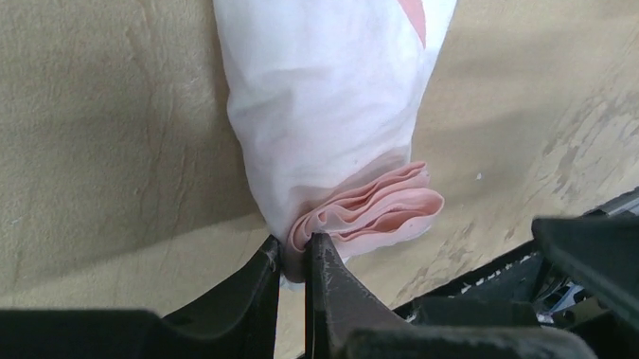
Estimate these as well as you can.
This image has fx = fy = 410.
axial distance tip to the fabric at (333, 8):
3.7 cm
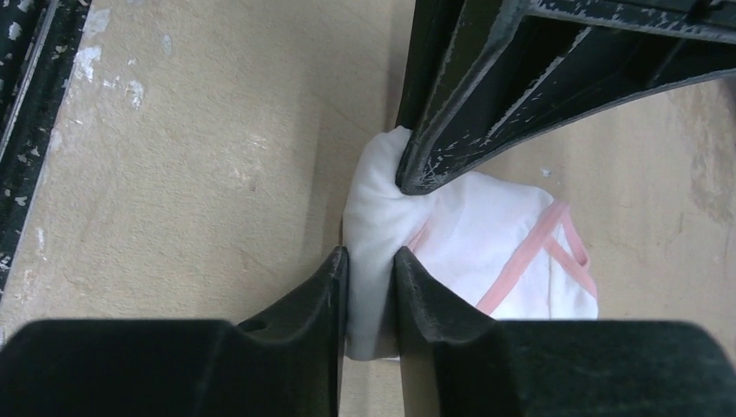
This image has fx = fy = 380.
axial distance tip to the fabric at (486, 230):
2.9 cm
